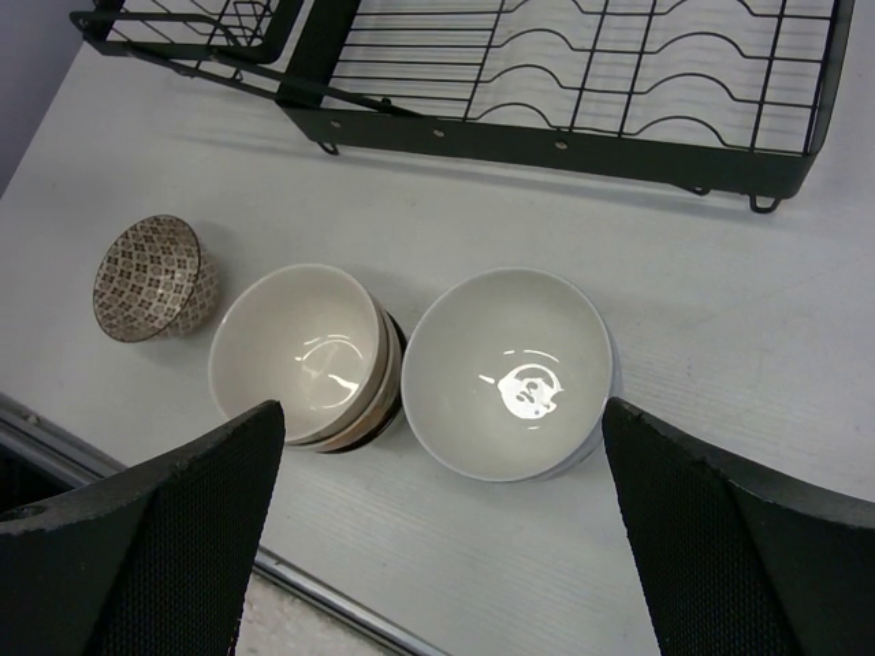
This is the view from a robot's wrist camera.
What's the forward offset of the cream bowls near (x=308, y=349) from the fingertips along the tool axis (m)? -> 0.155 m
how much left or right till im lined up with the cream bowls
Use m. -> Left: 0.098 m
